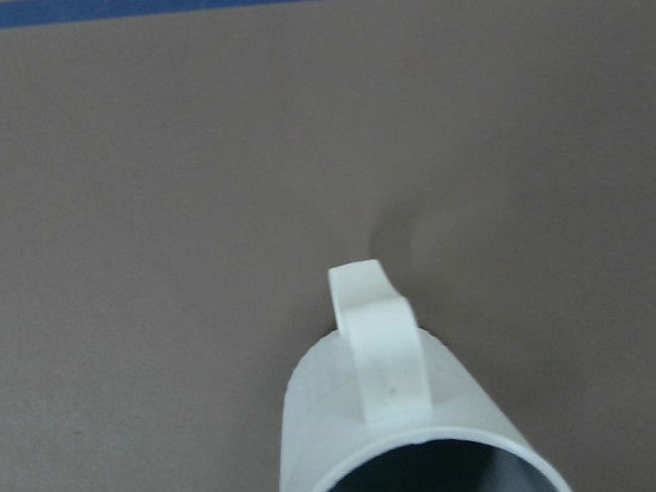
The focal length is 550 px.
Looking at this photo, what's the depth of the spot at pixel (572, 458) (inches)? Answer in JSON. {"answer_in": 9.3}
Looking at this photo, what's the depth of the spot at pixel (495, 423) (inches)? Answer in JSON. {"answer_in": 6.0}
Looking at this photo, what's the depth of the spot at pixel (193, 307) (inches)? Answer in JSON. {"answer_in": 9.3}
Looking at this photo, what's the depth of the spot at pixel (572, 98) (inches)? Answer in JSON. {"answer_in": 8.2}
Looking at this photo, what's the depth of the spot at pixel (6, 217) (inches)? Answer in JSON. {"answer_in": 9.2}
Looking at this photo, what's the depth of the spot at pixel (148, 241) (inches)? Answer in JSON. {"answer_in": 9.1}
